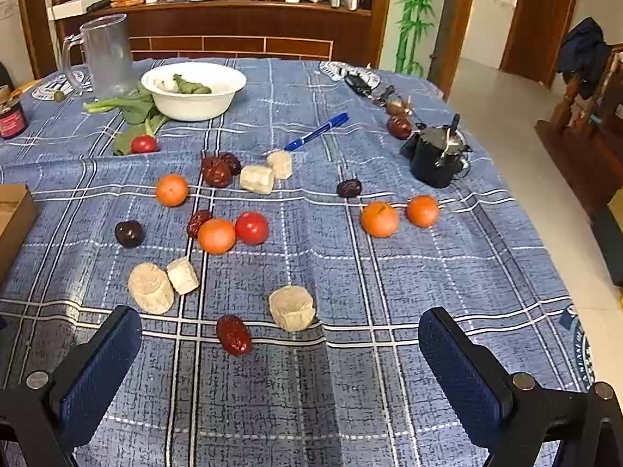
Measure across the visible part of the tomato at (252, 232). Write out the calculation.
Physical size ≈ 2.9 cm
Endpoints: (252, 212), (252, 245)
Apparent size = 245 − 212 = 33 px
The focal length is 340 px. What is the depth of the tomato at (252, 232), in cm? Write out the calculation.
Depth = focal length × physical size ÷ apparent size = 340 × 2.9 ÷ 33 = 29.9 cm
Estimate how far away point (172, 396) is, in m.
0.197
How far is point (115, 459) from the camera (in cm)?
15.6
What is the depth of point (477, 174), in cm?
37.4
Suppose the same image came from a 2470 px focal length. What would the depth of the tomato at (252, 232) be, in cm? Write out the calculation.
Depth = focal length × physical size ÷ apparent size = 2470 × 2.9 ÷ 33 = 217.1 cm
